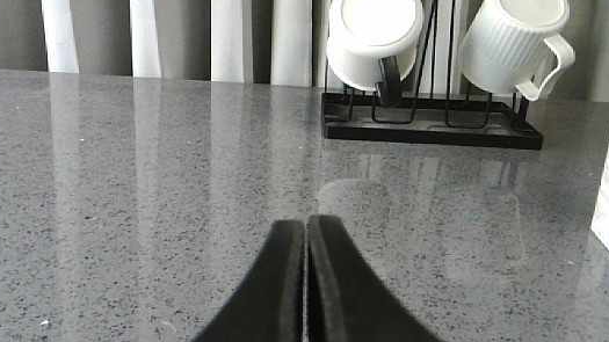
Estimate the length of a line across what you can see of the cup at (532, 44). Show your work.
Actual size ≈ 9.6 cm
Opposite edges: (477, 15), (570, 64)
Apparent size = √((570 - 477)² + (64 - 15)²) = 105 px
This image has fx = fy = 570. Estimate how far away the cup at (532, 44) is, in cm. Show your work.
Distance from the camera = focal length × actual size / apparent size = 570 × 9.6 / 105 = 52.1 cm
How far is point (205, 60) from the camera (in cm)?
80.3
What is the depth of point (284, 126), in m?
0.601
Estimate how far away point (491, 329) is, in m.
0.306
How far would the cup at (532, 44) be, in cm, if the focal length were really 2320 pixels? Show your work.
Distance from the camera = focal length × actual size / apparent size = 2320 × 9.6 / 105 = 212.1 cm
